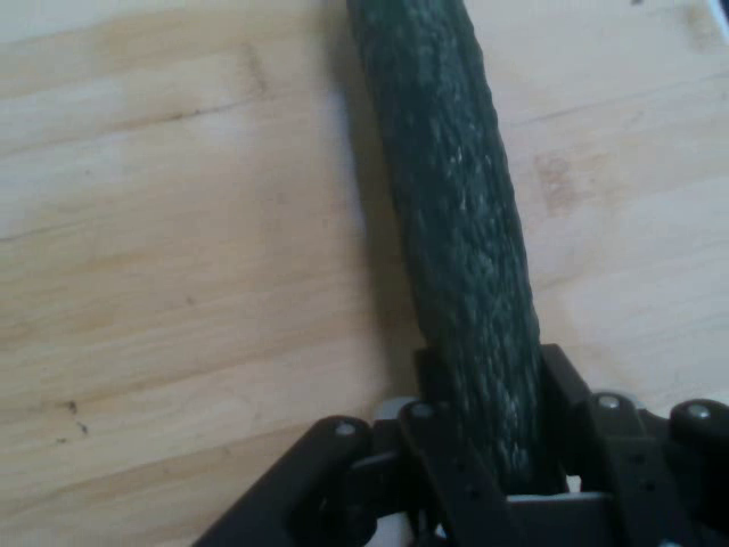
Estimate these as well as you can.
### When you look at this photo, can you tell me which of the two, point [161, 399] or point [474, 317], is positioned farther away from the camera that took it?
point [161, 399]

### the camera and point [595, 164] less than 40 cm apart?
yep

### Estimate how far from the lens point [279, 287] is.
23.6 cm

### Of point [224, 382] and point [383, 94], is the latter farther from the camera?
nope

